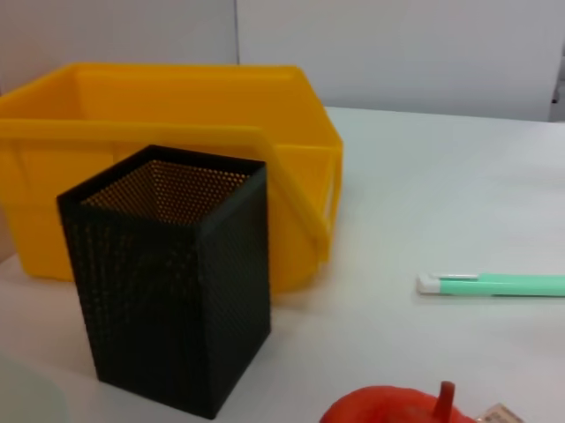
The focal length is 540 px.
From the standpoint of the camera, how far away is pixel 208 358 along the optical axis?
0.813ft

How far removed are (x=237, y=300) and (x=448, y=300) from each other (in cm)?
15.1

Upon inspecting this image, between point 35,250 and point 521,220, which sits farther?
point 521,220

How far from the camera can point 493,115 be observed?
2.247ft

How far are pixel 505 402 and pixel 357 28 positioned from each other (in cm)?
52.1

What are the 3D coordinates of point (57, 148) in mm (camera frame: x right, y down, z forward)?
(-125, -38, 311)

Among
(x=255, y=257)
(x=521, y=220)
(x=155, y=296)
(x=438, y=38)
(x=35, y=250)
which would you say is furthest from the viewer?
(x=438, y=38)

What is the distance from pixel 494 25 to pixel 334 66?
0.195 m

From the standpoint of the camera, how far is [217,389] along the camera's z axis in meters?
0.263

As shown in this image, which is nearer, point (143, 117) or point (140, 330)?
point (140, 330)

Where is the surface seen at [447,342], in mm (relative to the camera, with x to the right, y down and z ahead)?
(98, 74, 310)

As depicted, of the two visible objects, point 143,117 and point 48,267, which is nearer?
point 48,267

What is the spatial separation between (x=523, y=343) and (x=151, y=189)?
225mm

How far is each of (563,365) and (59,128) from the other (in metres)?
0.304

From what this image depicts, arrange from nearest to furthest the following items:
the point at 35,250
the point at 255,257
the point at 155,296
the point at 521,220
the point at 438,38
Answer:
the point at 155,296
the point at 255,257
the point at 35,250
the point at 521,220
the point at 438,38

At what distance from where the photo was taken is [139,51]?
1.707ft

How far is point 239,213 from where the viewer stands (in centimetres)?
24.5

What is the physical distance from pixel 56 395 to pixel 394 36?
0.561 m

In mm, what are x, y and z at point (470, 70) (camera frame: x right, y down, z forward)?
(237, -177, 665)

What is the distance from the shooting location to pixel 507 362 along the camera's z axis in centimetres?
29.4

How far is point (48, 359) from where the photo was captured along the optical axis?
309 millimetres

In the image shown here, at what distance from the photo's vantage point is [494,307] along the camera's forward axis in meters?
0.336

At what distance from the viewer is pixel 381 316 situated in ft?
1.087
